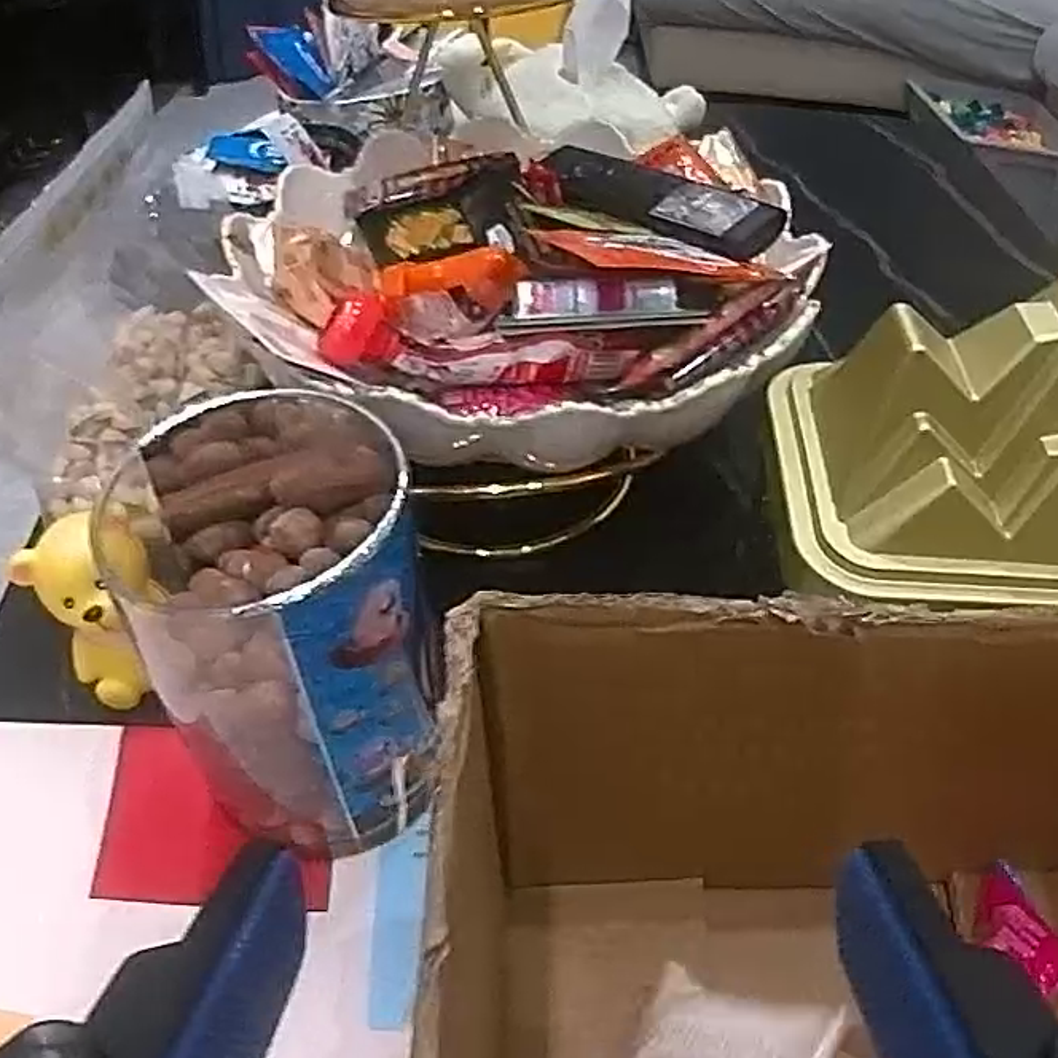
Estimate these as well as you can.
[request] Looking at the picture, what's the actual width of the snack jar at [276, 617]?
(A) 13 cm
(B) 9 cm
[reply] (B)
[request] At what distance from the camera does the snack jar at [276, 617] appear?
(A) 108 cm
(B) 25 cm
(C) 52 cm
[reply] (B)
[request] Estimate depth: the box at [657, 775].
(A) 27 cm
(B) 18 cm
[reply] (A)
